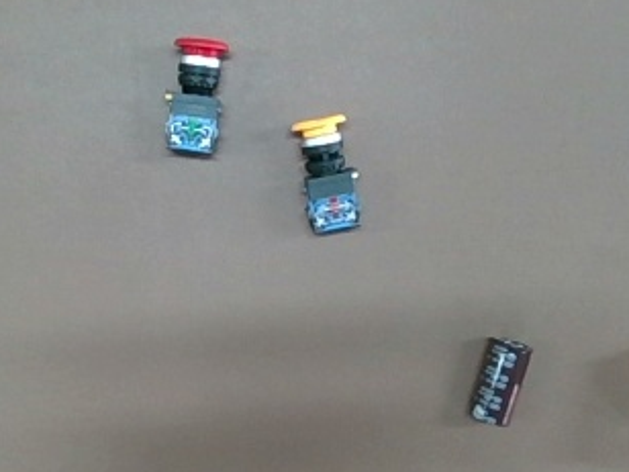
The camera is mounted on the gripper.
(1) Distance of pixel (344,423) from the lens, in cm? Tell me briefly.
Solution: Around 60.5 centimeters.
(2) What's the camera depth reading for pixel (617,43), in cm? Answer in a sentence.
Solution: It's 60.4 centimeters away.
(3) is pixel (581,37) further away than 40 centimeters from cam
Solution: yes
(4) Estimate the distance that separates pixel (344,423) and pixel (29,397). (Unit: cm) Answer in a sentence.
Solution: The distance is about 24.2 centimeters.
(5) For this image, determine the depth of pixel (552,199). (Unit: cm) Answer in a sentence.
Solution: It's about 60.8 centimeters away.
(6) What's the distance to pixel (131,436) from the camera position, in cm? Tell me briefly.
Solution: Depth: 58.8 centimeters.
